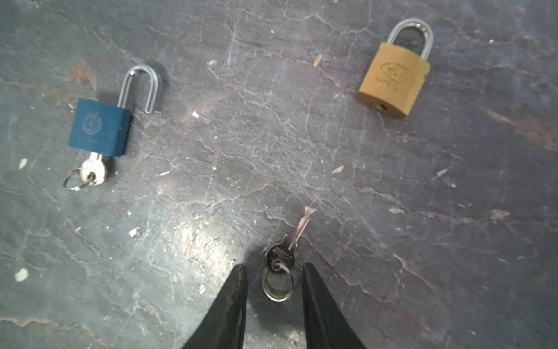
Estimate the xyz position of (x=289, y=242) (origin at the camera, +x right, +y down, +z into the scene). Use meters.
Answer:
(0.008, 0.036, 0.100)

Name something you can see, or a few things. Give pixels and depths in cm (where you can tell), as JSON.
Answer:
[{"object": "brass padlock", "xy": [392, 80], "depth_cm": 8.9}, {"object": "key", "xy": [279, 256], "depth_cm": 9.8}, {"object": "loose ring", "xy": [277, 287]}]

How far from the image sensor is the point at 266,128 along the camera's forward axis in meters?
0.103

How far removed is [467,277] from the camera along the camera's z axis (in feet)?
0.304

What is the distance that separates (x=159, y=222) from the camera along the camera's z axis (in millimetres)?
106

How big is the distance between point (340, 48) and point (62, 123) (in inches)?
6.37

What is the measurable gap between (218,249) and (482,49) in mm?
162

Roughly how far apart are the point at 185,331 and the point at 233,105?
0.115 meters

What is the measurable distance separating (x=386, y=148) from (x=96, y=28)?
6.83 inches

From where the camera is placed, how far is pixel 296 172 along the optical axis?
0.101 m

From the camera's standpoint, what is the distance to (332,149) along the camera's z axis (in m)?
0.100

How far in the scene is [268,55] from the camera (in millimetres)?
104

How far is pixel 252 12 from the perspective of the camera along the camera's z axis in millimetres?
106

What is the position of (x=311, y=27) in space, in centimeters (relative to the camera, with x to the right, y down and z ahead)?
(2.0, -6.9, 10.3)

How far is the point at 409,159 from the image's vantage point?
9.7cm
